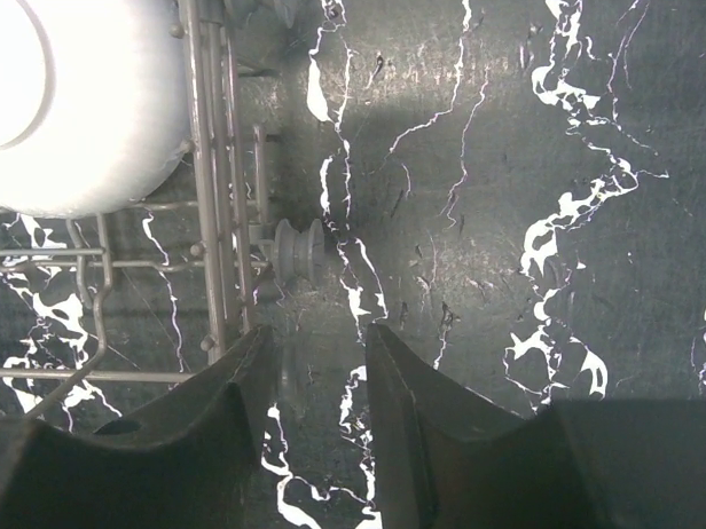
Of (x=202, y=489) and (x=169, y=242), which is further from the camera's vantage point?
(x=169, y=242)

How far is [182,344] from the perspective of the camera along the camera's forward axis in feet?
0.85

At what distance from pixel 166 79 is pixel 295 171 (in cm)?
7.1

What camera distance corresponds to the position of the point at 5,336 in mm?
262

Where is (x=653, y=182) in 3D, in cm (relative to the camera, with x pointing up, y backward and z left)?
(3.7, -23.1, -13.6)

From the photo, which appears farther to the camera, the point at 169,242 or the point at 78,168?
the point at 169,242

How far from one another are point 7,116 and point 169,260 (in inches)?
4.24

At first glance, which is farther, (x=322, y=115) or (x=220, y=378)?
(x=322, y=115)

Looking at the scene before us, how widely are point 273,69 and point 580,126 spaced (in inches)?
5.47

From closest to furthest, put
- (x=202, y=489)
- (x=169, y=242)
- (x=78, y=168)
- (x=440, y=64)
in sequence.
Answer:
(x=202, y=489) → (x=78, y=168) → (x=440, y=64) → (x=169, y=242)

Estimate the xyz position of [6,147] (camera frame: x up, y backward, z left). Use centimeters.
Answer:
(3.9, -15.8, 11.5)

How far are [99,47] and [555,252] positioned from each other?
20.9cm

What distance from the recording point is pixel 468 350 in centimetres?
25.7

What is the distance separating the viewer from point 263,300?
25.2cm

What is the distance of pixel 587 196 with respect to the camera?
0.23 m

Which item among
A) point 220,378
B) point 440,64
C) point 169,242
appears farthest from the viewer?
point 169,242

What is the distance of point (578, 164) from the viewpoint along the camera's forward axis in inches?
9.05

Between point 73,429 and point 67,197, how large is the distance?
165 millimetres

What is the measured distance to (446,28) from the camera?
0.706 ft

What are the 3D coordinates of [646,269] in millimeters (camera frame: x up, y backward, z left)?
(-2, -243, -139)

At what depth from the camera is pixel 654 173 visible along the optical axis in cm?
23.0

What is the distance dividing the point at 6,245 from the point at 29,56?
140 millimetres

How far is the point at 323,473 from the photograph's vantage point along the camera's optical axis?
11.04 inches
